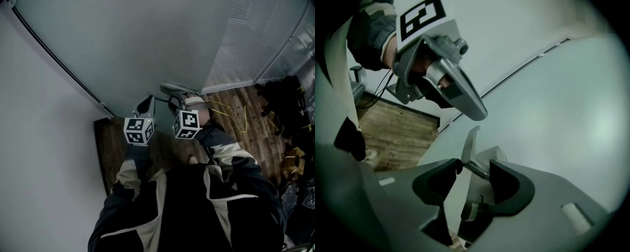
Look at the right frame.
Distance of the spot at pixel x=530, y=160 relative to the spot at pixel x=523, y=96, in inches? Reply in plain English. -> A string stretched from the spot at pixel x=523, y=96 to the spot at pixel x=530, y=160 would measure 17.9 inches.
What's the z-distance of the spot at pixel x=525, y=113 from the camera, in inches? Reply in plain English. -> The spot at pixel x=525, y=113 is at a depth of 18.0 inches.
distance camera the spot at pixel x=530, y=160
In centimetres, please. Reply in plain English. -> The distance from the camera to the spot at pixel x=530, y=160 is 36.0 centimetres.
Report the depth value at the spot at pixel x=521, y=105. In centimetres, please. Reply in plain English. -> The range from the camera to the spot at pixel x=521, y=105 is 48.7 centimetres.
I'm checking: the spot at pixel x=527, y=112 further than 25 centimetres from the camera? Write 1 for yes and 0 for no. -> 1
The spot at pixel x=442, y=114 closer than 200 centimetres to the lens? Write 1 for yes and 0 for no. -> 1
